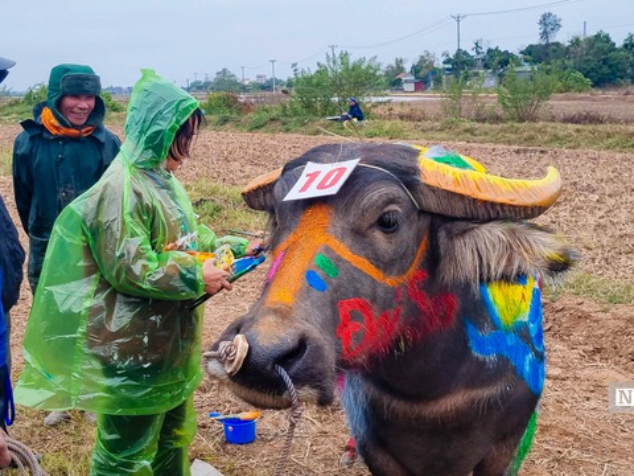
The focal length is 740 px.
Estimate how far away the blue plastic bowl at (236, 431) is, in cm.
409.2
